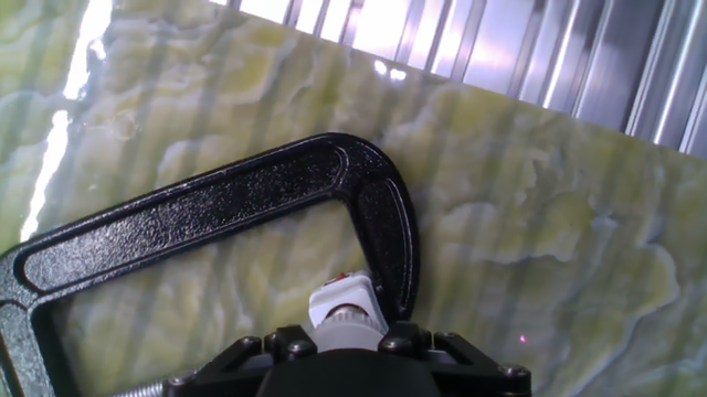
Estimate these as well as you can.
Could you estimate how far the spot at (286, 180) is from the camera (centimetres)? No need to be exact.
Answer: 33
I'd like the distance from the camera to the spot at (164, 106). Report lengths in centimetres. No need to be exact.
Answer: 34
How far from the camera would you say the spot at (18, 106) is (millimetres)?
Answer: 340
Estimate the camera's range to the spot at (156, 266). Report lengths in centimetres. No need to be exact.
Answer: 34
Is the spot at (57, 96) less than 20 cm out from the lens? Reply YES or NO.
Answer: NO
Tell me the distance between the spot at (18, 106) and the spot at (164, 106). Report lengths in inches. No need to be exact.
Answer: 4
